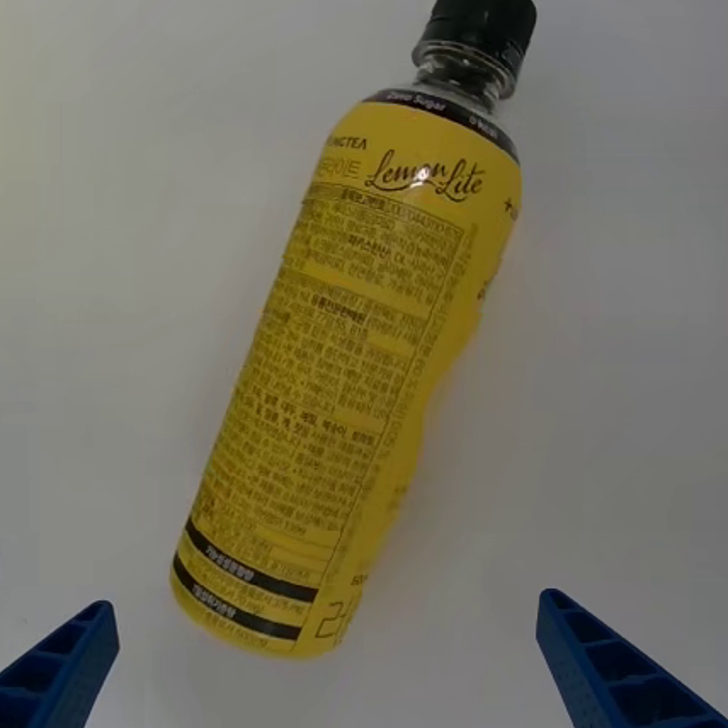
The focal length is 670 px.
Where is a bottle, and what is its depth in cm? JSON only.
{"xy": [398, 238], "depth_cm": 17.8}
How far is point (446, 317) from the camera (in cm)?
18.8
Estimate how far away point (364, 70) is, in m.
0.241
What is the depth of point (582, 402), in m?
0.220
